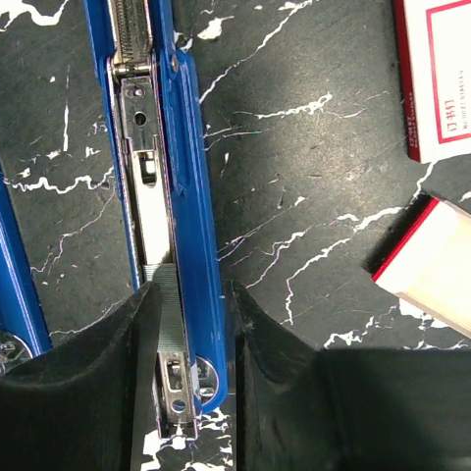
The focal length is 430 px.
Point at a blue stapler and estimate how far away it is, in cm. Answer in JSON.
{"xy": [146, 78], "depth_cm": 13.1}
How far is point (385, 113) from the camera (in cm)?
15.3
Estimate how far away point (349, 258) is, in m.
0.171
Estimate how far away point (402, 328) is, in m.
0.178
